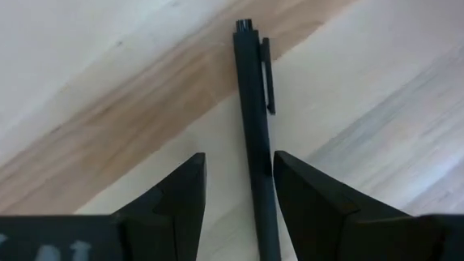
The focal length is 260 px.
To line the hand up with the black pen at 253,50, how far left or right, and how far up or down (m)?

0.005 m right; 0.045 m up

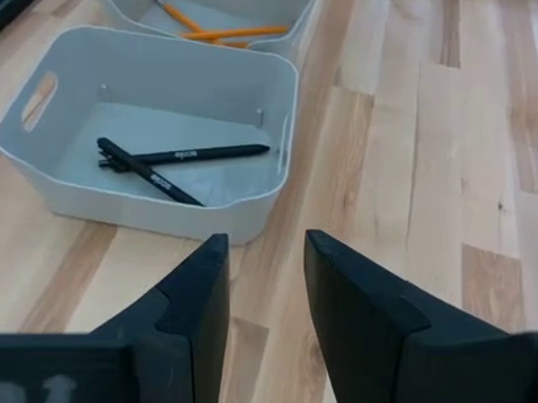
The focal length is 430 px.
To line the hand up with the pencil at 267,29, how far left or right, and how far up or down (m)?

0.033 m right; 0.048 m up

